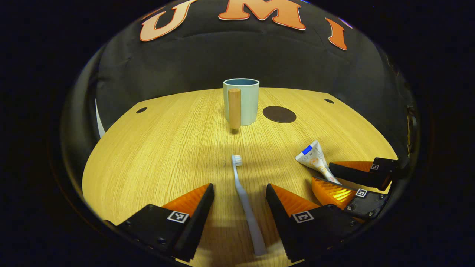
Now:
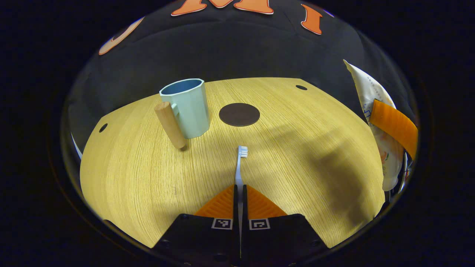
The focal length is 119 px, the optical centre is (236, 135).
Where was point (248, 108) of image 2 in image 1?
[286, 111]
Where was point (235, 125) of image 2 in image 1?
[277, 121]
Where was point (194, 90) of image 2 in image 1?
[254, 86]
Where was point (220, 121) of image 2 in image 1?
[264, 117]
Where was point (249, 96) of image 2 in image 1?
[285, 103]
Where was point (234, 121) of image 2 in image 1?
[276, 119]
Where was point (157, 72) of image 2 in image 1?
[207, 71]
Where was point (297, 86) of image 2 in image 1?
[325, 99]
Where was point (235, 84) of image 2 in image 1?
[273, 91]
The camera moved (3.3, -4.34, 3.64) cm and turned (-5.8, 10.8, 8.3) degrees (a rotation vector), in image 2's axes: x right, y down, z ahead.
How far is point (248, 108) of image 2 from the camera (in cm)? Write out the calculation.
Match in image 1: (286, 111)
Lens distortion: too large to triangulate
Depth ≈ 22.4 cm
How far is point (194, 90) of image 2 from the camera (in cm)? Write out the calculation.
Match in image 1: (254, 86)
Lens distortion: too large to triangulate
Depth ≈ 12.0 cm
